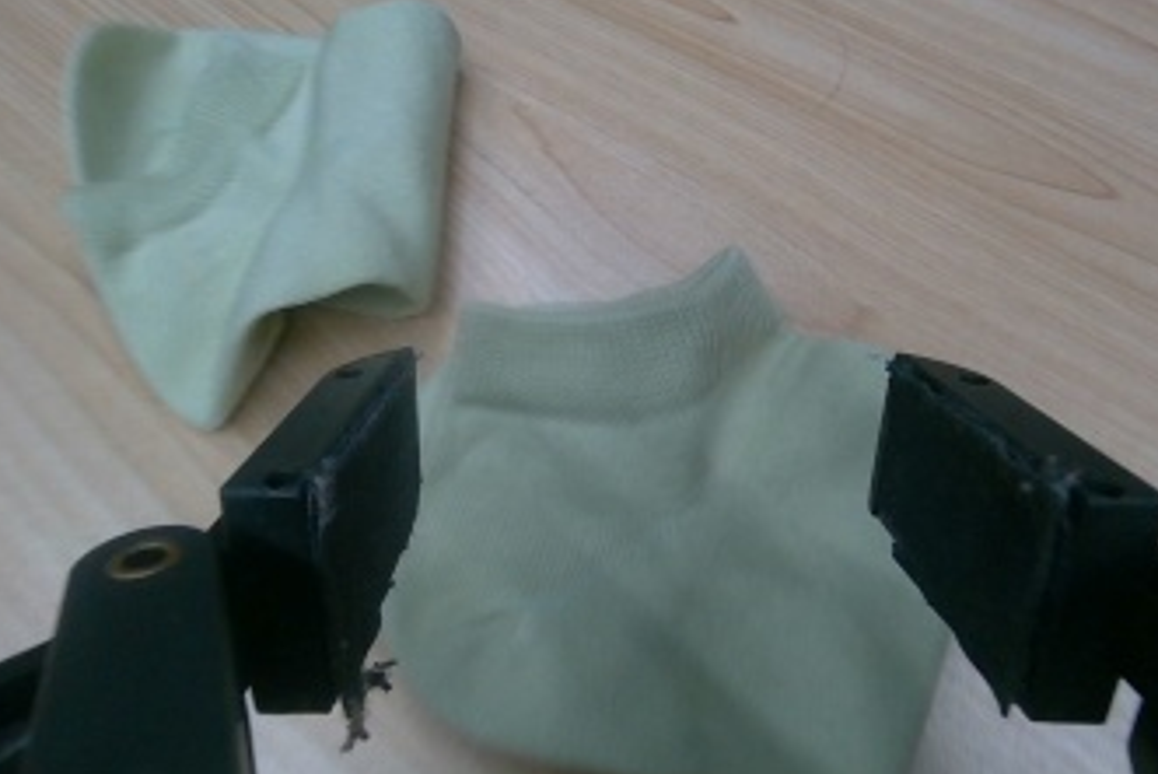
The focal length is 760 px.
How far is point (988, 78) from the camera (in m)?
0.19
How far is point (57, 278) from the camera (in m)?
0.17
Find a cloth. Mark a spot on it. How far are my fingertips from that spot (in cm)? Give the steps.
Where the fingertips would meet: pixel (632, 415), depth ≈ 11.2 cm
Cloth: pixel (260, 138), depth ≈ 17.9 cm
Ahead = object depth - fingertip depth = 17.9 - 11.2 = 6.7 cm
Right of the fingertips ≈ -8.2 cm
Down from the fingertips ≈ -6.1 cm
Distance = √(ahead² + right² + down²) = √(6.7² + (-8.2)² + (-6.1)²) = 12.2 cm
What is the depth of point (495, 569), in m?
0.14
